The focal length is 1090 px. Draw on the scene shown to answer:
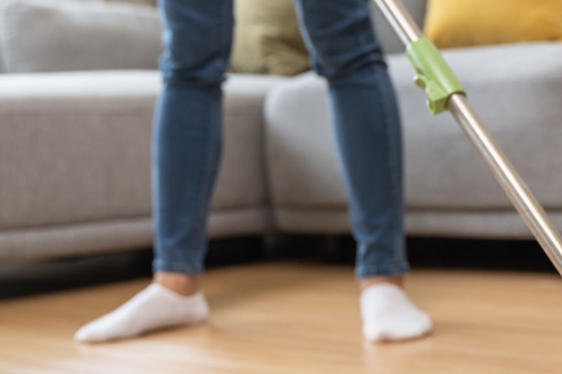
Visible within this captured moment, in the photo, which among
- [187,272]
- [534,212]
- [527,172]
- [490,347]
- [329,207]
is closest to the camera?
[534,212]

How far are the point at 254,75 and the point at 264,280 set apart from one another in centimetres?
87

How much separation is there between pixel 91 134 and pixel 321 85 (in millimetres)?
486

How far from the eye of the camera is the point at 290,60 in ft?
9.42

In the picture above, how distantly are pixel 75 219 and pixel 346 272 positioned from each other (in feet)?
1.84

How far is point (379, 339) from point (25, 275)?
48.5 inches

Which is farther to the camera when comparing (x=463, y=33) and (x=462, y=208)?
(x=463, y=33)

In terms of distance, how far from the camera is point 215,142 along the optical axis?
1589 mm

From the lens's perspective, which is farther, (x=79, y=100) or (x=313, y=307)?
(x=79, y=100)

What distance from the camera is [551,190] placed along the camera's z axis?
195cm

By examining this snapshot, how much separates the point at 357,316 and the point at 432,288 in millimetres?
293

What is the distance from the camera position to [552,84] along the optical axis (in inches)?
76.4

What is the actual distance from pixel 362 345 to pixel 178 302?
12.1 inches

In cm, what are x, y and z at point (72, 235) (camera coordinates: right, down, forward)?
(-39, 9, 210)

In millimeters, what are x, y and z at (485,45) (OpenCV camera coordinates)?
(469, -325, 2477)

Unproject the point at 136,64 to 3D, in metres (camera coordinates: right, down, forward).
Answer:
(-0.38, -0.32, 2.88)

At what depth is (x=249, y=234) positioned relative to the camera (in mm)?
2669

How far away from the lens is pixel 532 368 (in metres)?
1.20

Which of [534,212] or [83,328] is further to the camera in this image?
[83,328]

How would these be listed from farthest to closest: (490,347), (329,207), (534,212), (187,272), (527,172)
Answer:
(329,207)
(527,172)
(187,272)
(490,347)
(534,212)

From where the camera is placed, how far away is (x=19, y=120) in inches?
79.8

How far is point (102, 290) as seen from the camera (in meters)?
2.14

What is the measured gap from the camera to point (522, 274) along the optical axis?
2047 mm
